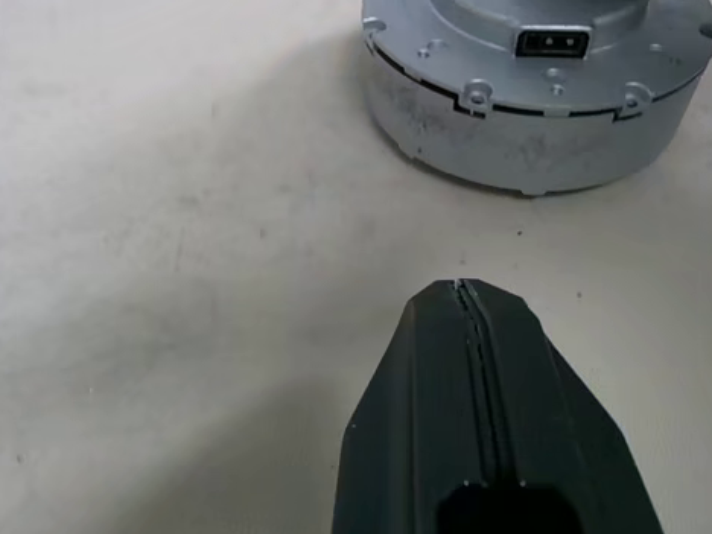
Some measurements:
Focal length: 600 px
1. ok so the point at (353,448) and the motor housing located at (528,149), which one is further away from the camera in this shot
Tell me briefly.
The motor housing located at (528,149) lies farther out.
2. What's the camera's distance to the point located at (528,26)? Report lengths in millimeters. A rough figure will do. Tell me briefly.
I'd say 126 millimeters.
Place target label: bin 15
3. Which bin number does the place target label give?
The label gives bin 15.
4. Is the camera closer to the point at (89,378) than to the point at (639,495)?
no
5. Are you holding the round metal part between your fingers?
No, the round metal part is resting on the surface beyond my fingers.
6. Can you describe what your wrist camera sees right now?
I see a pale, slightly marked surface with a round silver-grey metal part resting on it, partly cut off at the top of the view. The part has screw holes around its rim and a small black connector socket. My black gripper fingers reach up from the bottom of the view and appear closed.
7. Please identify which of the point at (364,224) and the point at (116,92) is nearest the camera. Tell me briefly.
I'd say the point at (364,224).
